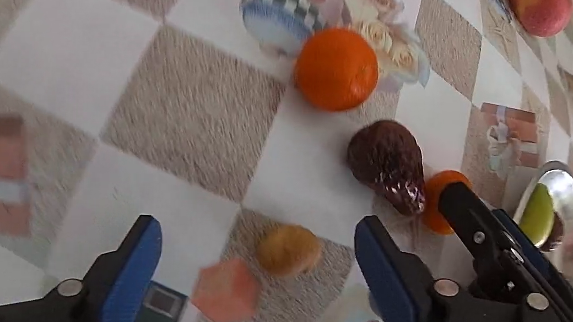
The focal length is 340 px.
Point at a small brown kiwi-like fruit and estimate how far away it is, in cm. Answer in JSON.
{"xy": [288, 250], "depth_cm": 12.6}
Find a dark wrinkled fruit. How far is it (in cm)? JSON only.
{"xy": [383, 153], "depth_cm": 14.0}
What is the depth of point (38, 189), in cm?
11.5
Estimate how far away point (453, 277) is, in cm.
17.7
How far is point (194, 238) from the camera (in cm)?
13.3
